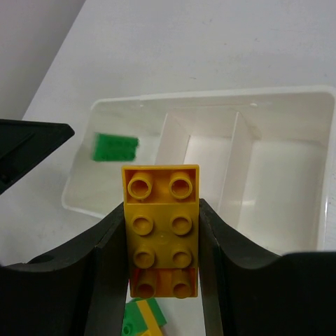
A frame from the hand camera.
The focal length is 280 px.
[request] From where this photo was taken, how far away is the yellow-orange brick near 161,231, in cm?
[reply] 11.6
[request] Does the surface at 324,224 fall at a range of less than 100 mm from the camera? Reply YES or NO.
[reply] NO
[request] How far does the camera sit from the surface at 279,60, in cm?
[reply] 34.0
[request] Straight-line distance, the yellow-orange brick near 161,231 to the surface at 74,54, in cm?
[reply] 58.7
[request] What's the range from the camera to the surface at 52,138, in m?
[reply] 0.260
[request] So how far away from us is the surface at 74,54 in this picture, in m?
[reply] 0.598
